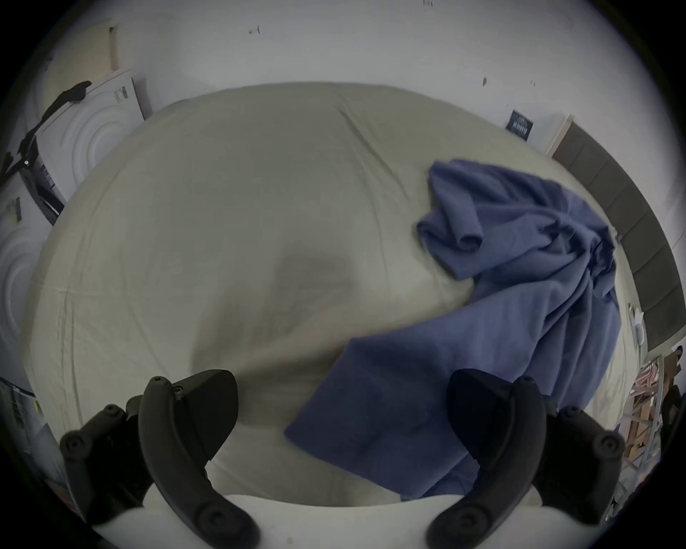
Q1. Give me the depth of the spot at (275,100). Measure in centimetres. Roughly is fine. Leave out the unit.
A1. 27

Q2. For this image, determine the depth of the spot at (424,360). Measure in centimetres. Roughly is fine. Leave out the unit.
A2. 9

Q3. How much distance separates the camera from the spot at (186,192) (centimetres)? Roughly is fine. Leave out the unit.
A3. 15

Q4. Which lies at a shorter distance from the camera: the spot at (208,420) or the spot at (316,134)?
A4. spot at (208,420)

